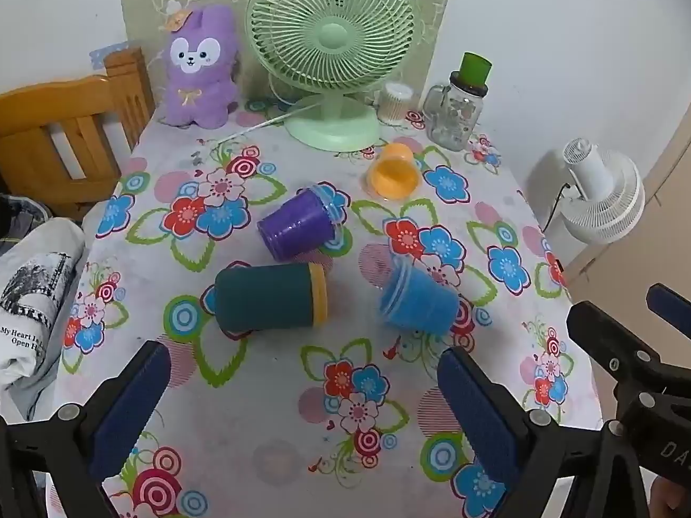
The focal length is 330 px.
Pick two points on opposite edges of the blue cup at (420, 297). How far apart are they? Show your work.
Physical size: about 6.1 cm
Edges: (411, 330), (428, 272)
Apparent size = sqrt((428 - 411)^2 + (330 - 272)^2) = 60 px
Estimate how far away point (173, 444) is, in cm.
26.1
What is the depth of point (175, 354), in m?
0.316
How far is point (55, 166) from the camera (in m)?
0.649
